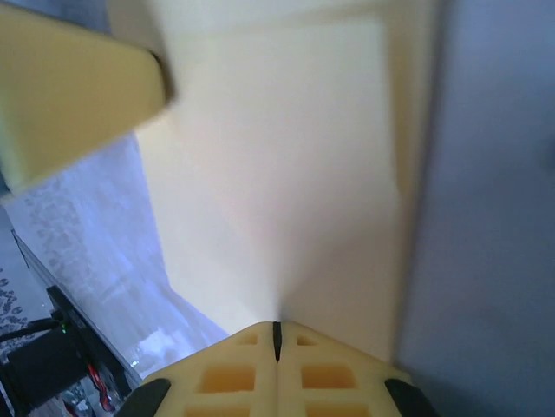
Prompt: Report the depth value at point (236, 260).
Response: 9.8 cm.

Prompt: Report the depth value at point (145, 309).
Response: 18.2 cm.

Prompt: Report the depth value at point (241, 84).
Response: 7.1 cm.

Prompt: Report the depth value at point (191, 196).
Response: 10.3 cm.

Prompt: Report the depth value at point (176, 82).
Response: 8.6 cm.

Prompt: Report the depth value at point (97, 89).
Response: 7.3 cm.

